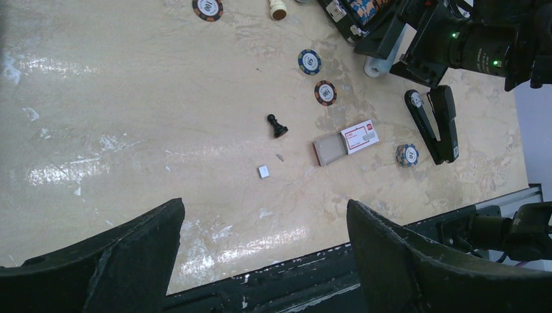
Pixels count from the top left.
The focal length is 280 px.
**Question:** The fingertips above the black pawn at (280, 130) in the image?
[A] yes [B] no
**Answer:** [B]

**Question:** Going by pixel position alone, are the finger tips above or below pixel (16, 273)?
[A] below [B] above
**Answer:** [B]

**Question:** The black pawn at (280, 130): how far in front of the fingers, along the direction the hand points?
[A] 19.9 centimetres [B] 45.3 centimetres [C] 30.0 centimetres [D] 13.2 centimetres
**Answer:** [A]

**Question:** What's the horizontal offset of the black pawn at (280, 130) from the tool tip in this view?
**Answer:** Right 0.9 centimetres

